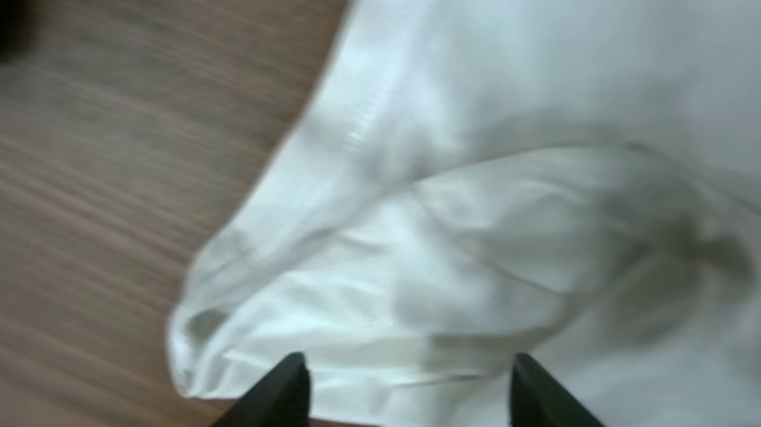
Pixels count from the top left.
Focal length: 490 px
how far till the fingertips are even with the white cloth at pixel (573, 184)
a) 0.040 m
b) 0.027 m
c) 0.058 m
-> c) 0.058 m
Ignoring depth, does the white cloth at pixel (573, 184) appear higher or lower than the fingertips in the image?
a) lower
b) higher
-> b) higher
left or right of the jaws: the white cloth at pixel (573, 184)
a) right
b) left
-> a) right
